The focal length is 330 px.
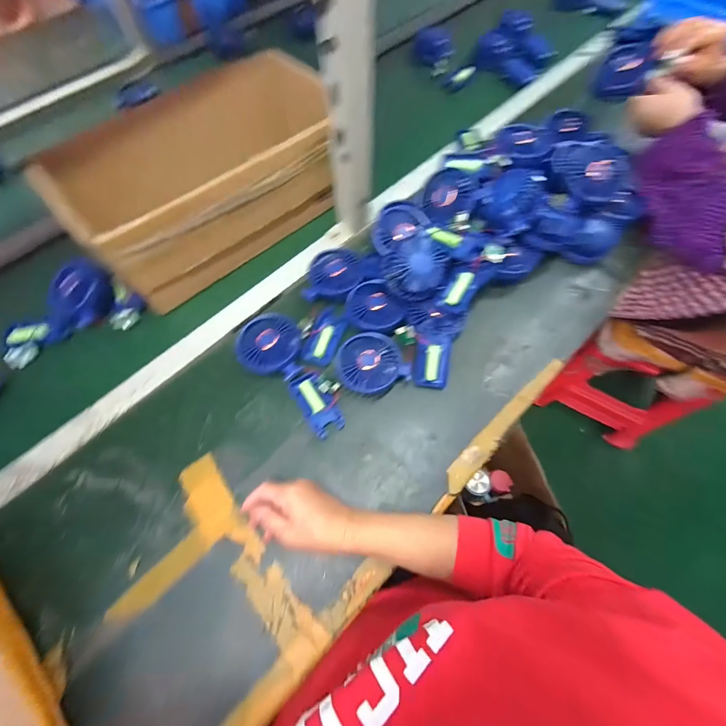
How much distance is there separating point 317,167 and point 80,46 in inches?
38.04

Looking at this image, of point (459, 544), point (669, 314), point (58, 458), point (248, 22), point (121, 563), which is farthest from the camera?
point (248, 22)

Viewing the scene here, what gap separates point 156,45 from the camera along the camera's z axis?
77.4 cm

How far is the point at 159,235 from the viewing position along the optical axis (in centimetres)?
43.7

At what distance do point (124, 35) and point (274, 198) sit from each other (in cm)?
69.8

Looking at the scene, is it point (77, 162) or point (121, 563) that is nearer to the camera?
point (121, 563)

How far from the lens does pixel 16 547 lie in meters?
0.394

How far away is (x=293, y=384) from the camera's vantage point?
18.57 inches

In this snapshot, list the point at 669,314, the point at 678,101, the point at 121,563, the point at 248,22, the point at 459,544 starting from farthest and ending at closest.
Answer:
the point at 248,22 → the point at 669,314 → the point at 678,101 → the point at 121,563 → the point at 459,544

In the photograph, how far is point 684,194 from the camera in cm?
48.8

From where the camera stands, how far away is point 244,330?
478mm

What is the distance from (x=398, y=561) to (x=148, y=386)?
416 millimetres

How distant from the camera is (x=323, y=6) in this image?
1.091 feet

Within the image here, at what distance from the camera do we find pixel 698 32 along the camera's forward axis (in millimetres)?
502

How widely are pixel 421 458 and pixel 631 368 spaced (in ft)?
2.492

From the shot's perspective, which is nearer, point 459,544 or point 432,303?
point 459,544

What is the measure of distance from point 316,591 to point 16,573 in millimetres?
351

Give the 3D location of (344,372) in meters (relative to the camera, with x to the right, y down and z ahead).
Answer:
(-0.026, 0.014, 0.450)

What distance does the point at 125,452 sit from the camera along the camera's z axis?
0.446m

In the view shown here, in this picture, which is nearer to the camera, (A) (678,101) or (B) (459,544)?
(B) (459,544)

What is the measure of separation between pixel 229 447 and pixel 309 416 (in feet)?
0.386

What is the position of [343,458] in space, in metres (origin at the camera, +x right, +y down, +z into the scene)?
(-0.026, 0.129, 0.445)

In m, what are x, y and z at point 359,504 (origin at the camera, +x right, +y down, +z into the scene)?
(-0.004, 0.179, 0.416)
